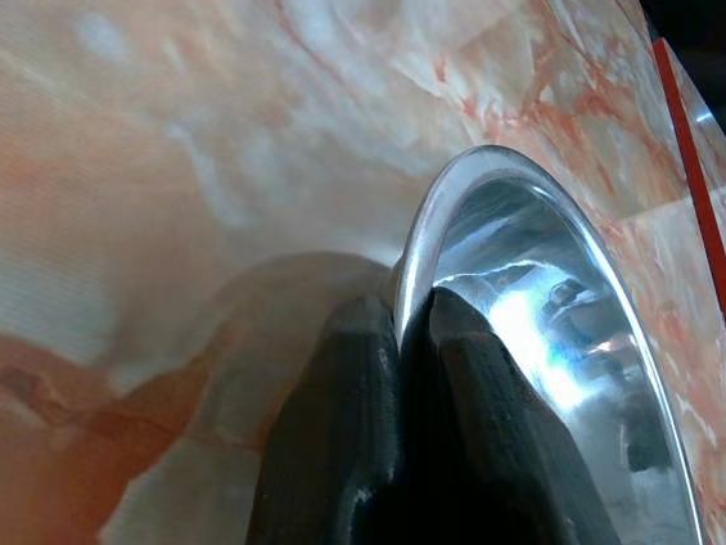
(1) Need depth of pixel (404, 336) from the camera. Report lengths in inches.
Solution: It's 3.5in away.
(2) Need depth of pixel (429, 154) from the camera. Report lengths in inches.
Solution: It's 8.0in away.
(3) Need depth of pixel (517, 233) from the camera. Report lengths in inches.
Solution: It's 6.8in away.
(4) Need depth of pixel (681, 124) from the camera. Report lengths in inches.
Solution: It's 27.4in away.
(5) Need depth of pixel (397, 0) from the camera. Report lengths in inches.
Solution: It's 9.0in away.
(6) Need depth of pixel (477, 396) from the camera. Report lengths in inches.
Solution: It's 2.6in away.
